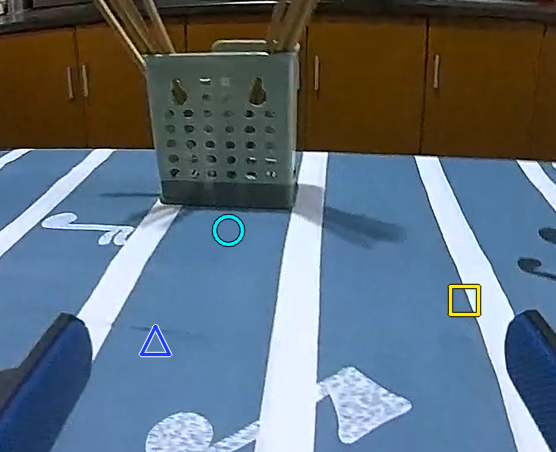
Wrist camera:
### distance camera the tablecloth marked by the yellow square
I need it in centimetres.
33.3 cm

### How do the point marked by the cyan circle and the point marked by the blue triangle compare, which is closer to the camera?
the point marked by the blue triangle

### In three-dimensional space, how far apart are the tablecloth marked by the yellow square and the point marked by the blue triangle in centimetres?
20.8 cm

